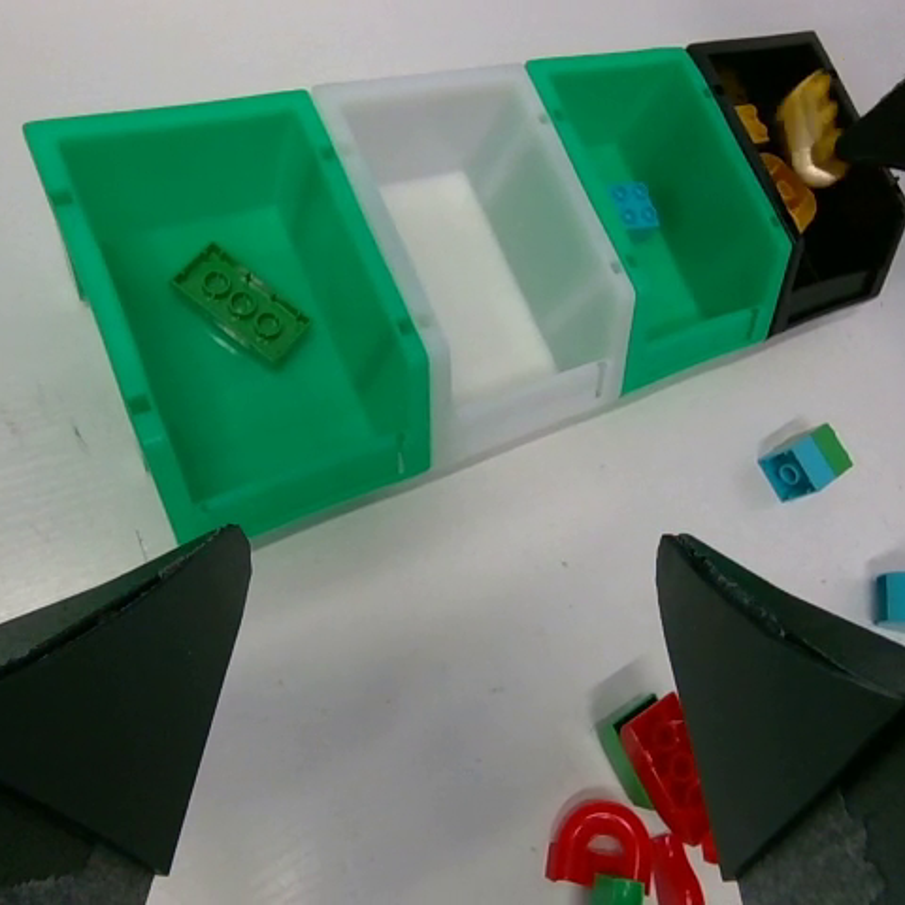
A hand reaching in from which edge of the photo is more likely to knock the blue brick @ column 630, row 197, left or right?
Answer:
right
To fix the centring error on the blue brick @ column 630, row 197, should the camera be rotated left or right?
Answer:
right
